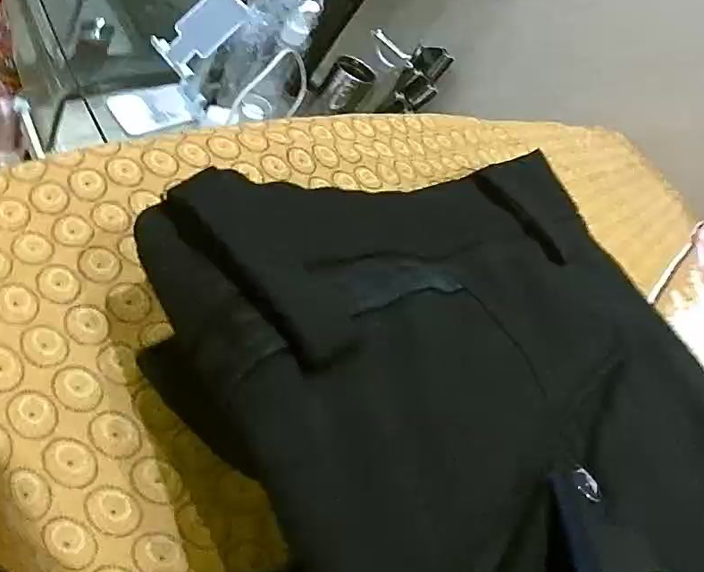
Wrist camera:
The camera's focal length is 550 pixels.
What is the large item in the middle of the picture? It is a folded piece of black clothing that looks like a pair of trousers.
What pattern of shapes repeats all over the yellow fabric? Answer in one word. Circles
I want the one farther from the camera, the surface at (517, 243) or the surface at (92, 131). the surface at (92, 131)
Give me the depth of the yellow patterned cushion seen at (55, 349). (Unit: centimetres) approximately 10.8 centimetres
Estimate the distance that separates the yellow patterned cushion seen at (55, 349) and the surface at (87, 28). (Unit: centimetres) approximately 72.8 centimetres
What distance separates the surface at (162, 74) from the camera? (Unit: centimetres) approximately 58.4 centimetres
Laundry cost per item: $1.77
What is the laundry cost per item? The laundry cost is $1.77 per item.
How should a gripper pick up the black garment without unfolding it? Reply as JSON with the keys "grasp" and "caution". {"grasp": "Pinch all the folded layers together, or support them from underneath", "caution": "Lift slowly and avoid pulling on a single layer"}
